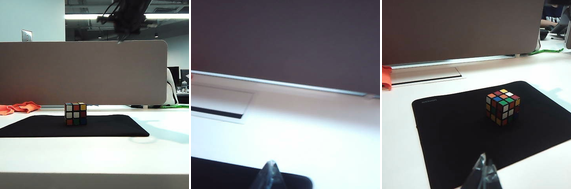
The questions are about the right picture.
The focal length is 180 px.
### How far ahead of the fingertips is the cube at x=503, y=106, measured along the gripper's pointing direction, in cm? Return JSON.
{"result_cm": 25.9}

